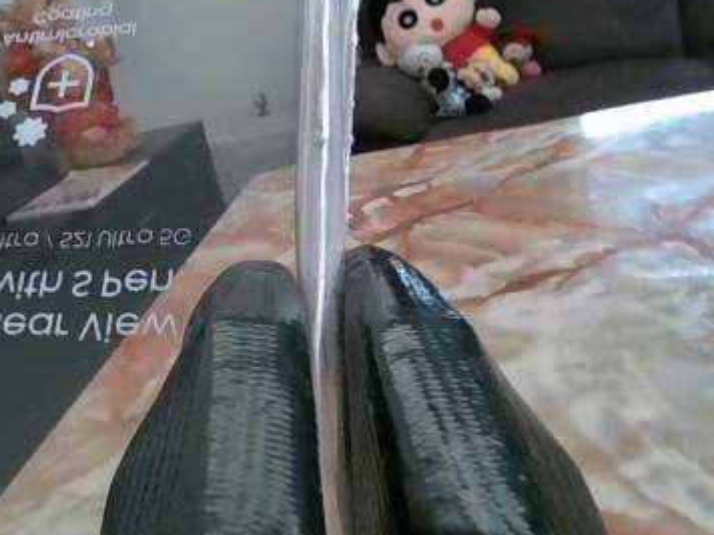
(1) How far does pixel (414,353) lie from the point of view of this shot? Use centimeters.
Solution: Somewhere near 7.0 centimeters.
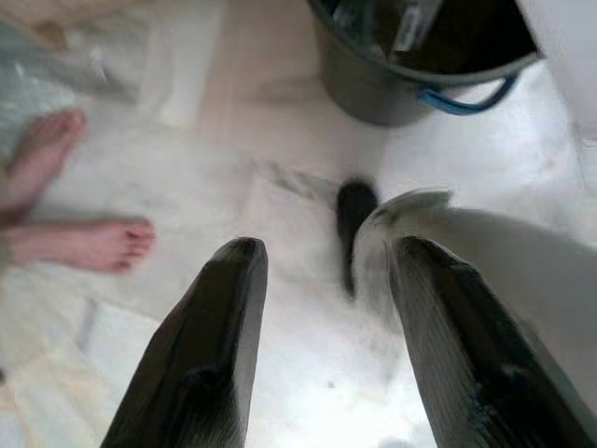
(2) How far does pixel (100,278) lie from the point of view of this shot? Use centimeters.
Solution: Somewhere near 62.6 centimeters.
